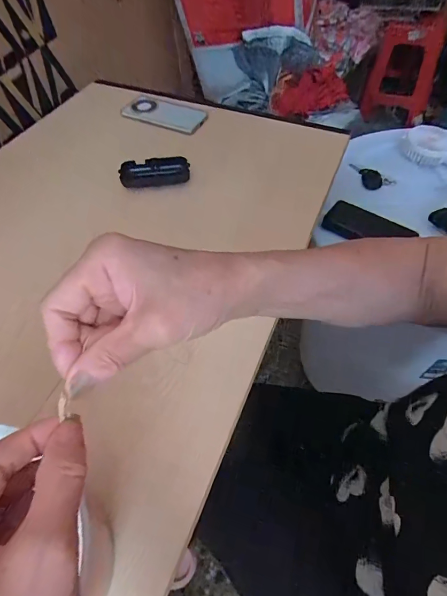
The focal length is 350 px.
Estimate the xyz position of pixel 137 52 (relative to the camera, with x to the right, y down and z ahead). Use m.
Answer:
(-0.291, -0.832, 1.199)

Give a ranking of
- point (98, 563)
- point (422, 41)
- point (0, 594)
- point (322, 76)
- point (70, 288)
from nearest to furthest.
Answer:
point (0, 594), point (70, 288), point (98, 563), point (322, 76), point (422, 41)

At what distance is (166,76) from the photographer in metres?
1.28

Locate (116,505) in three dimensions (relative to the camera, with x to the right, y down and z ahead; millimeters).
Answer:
(-99, 192, 327)

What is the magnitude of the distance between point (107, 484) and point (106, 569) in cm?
6.4

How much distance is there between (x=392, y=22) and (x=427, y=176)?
1.40m

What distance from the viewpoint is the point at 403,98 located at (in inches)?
84.60

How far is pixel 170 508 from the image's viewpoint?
34.1cm

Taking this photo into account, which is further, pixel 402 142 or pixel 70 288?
pixel 402 142

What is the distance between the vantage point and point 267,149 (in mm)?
712

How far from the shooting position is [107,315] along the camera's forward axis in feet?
0.76

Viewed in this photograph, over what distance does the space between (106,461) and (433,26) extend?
244.6cm

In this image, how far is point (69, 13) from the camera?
114.2 cm

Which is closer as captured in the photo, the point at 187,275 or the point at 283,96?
the point at 187,275

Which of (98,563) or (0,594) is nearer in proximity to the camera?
(0,594)

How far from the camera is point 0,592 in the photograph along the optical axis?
131 millimetres

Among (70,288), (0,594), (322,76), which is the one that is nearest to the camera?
(0,594)

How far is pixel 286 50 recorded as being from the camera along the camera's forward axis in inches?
43.52

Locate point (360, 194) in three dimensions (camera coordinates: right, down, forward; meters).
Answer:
(0.276, -0.209, 0.715)

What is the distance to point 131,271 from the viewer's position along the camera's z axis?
0.20 m

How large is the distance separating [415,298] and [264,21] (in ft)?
4.16

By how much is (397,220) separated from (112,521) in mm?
677

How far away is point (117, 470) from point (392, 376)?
64.3 cm
